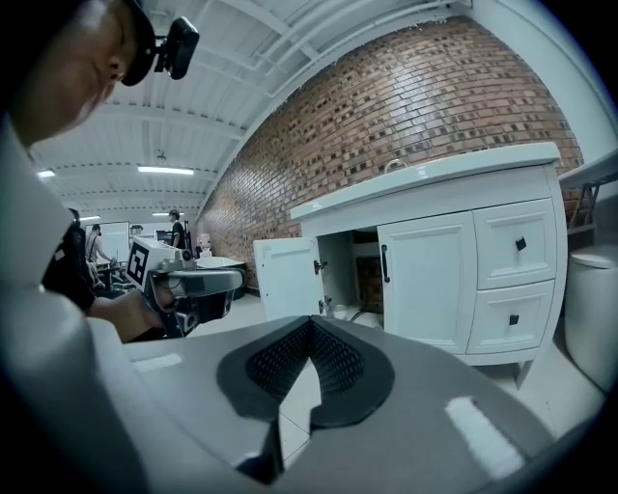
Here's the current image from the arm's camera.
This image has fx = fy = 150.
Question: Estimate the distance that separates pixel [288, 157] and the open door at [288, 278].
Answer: 133.2 cm

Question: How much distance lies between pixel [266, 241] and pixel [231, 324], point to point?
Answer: 115.2 cm

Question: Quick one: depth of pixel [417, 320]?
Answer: 37.8 cm

